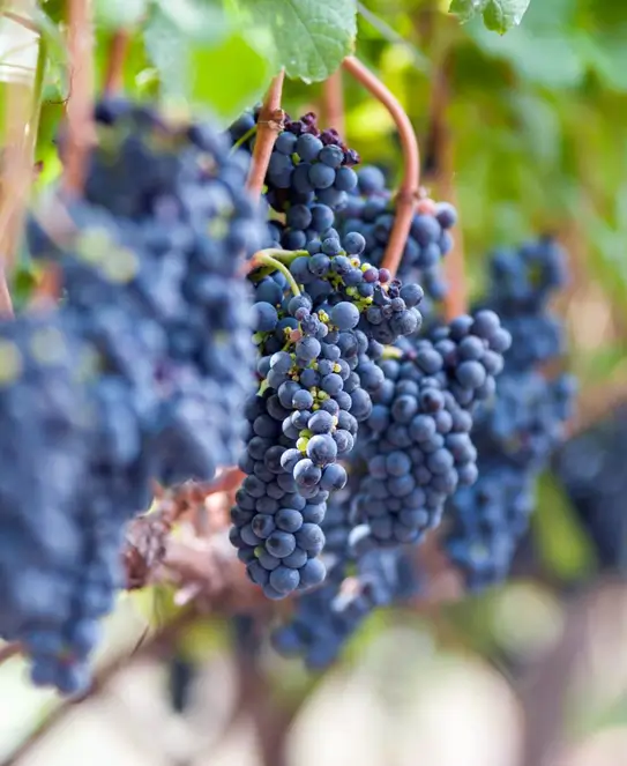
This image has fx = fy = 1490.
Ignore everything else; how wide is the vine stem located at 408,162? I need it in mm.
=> 7 millimeters
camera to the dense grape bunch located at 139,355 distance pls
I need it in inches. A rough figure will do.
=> 17 inches
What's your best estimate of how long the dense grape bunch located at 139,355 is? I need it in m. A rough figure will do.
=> 0.17 meters
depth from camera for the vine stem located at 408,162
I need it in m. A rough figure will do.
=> 0.63 meters
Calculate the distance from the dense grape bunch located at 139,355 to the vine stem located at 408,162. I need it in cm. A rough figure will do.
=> 24 centimeters
